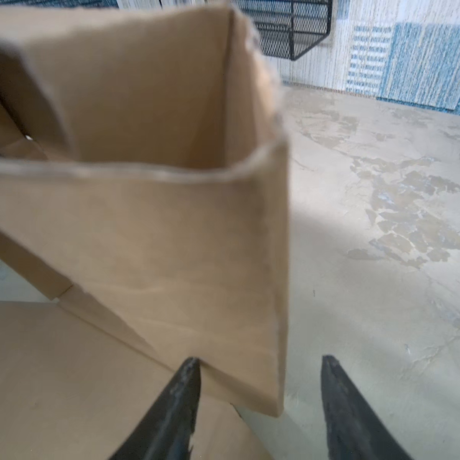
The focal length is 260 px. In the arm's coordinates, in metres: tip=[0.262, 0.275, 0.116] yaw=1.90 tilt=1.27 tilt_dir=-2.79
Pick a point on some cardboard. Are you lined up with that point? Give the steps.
Cardboard: pixel (52, 413)
Going straight down, the gripper lands at: (269, 434)
Error right in the image ~ -0.152 m
Error up in the image ~ 0.014 m
Image right, in the arm's axes = (cos(yaw), sin(yaw)) = (cos(1.90), sin(1.90)) = (-0.323, 0.946)
Image up, in the arm's axes = (-sin(yaw), cos(yaw)) = (-0.946, -0.323)
Move = error right * image right + error up * image up = -0.152 * (-0.323, 0.946) + 0.014 * (-0.946, -0.323) = (0.036, -0.148) m
New position = tip + move = (0.262, 0.275) + (0.036, -0.148) = (0.298, 0.127) m
Length of the move = sqrt(0.036**2 + (-0.148)**2) = 0.152 m
Lined up (within 0.02 m)? 0.152 >= 0.02, so no
